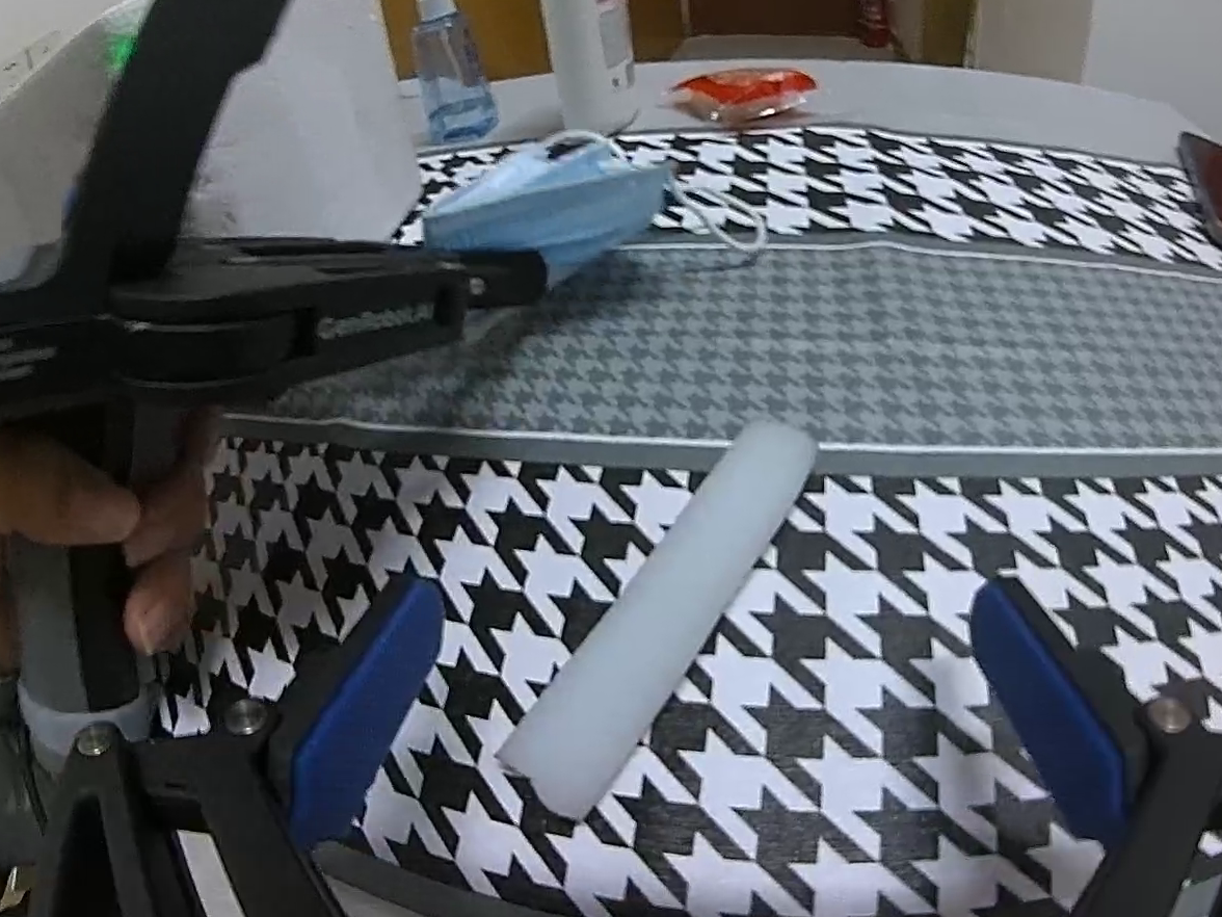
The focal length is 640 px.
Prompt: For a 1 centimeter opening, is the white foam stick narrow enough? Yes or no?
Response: no

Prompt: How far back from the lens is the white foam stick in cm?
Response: 13.1

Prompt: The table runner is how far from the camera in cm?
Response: 20.5

